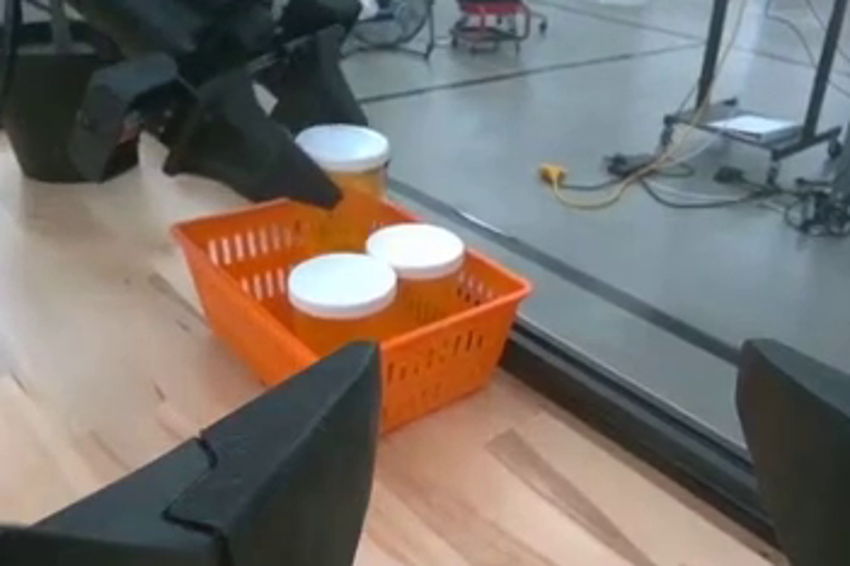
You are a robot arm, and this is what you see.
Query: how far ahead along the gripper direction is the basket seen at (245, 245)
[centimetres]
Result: 29.1 cm.
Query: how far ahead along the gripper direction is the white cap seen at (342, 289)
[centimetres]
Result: 20.2 cm.
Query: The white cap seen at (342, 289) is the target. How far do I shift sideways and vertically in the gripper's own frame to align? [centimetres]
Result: Left: 7.1 cm; down: 8.0 cm.
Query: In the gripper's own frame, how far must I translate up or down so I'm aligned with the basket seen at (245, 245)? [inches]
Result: Down: 3.8 in.
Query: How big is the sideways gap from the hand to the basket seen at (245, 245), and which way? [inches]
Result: Left: 5.5 in.
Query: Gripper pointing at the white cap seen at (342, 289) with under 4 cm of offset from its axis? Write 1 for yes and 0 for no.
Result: 0
